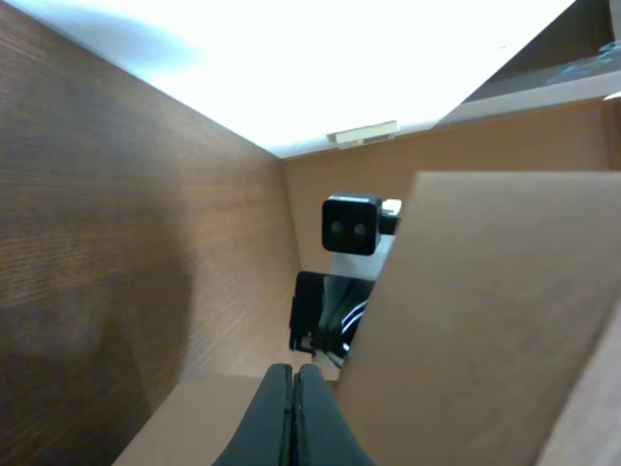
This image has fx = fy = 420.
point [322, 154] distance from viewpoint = 104 cm
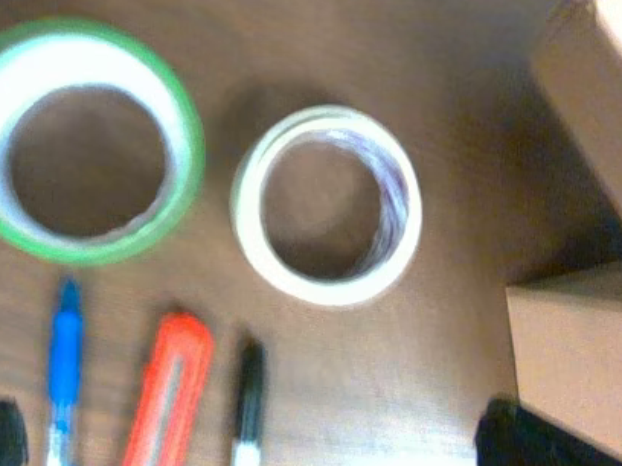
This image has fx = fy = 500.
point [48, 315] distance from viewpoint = 22 cm
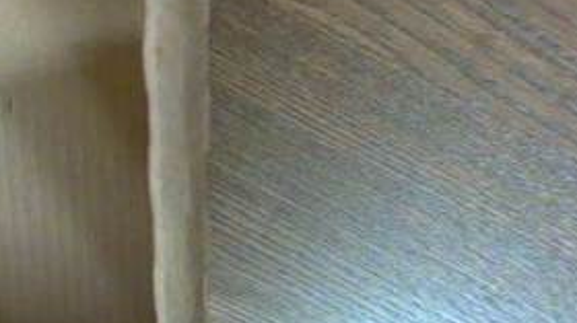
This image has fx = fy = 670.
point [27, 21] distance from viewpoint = 16 cm
